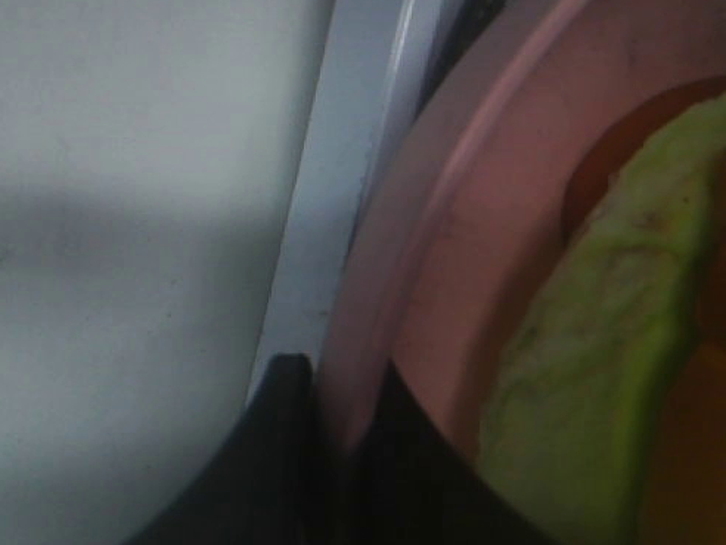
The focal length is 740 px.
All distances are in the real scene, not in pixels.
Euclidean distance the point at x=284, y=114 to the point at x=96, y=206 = 5 cm
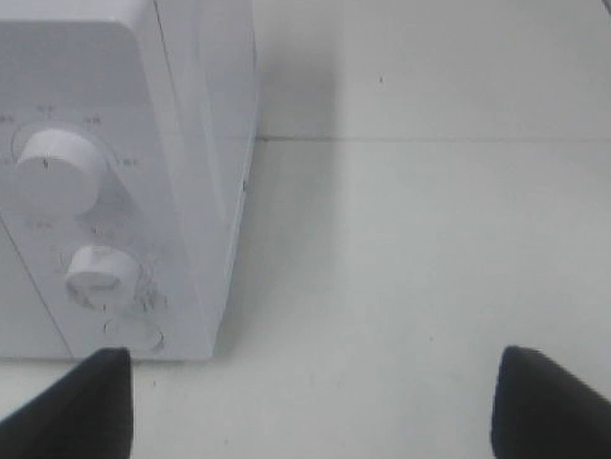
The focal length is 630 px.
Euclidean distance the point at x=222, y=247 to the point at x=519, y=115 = 34 cm
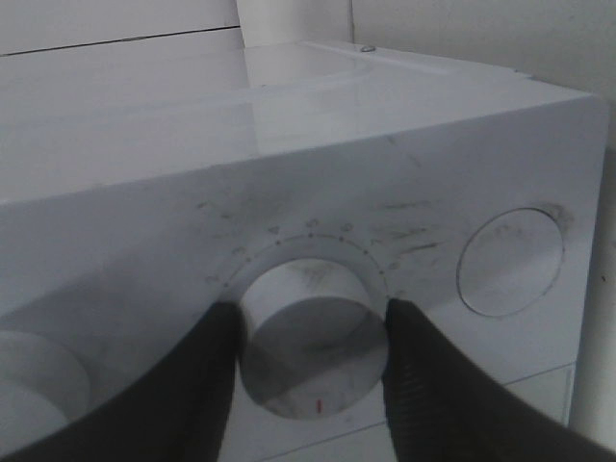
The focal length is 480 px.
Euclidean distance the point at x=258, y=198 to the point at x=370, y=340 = 4 cm
